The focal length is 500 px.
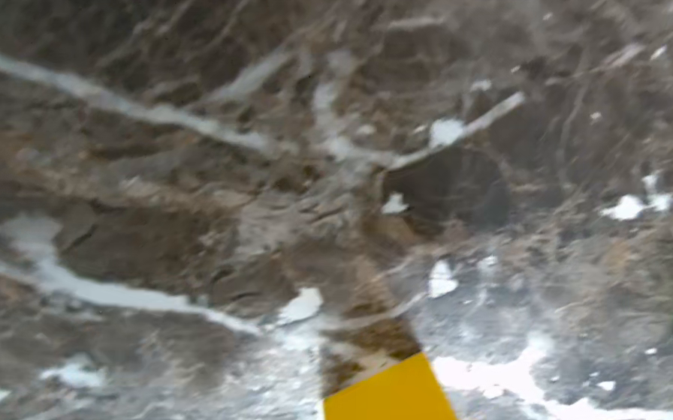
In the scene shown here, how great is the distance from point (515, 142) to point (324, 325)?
71 mm

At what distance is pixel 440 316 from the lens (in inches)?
5.63

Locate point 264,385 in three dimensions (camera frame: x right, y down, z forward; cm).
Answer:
(-1.8, 4.5, 14.3)

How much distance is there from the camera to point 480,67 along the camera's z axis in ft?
0.430

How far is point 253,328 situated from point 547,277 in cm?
8.5

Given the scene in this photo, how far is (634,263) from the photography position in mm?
145

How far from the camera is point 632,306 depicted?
0.148m

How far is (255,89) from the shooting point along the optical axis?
0.129 meters

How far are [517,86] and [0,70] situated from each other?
11.7cm

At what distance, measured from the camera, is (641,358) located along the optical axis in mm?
152

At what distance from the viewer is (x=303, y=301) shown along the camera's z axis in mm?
139

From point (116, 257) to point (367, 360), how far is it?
6.7cm

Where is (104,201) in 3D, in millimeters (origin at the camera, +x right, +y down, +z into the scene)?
(-51, -1, 132)

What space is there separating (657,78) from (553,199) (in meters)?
0.047

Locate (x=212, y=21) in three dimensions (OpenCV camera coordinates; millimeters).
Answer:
(-26, -40, 126)

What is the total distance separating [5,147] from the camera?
0.422 feet

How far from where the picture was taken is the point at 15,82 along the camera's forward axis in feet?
0.414

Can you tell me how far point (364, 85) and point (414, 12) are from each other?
0.069ft
